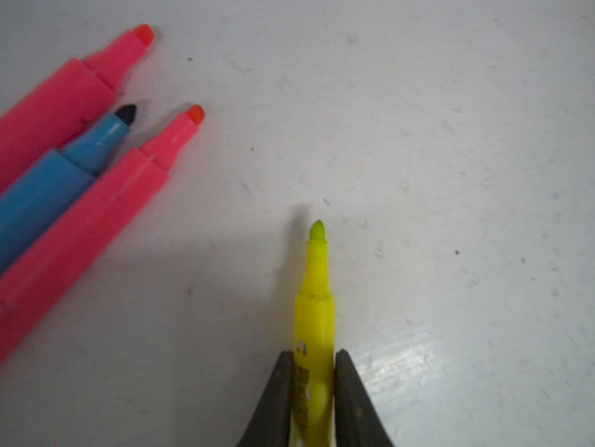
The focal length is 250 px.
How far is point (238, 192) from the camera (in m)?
0.102
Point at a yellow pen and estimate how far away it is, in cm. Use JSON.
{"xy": [312, 392], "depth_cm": 8.4}
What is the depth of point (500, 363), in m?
0.120
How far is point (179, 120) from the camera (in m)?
0.091
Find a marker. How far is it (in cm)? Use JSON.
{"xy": [74, 95], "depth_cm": 8.3}
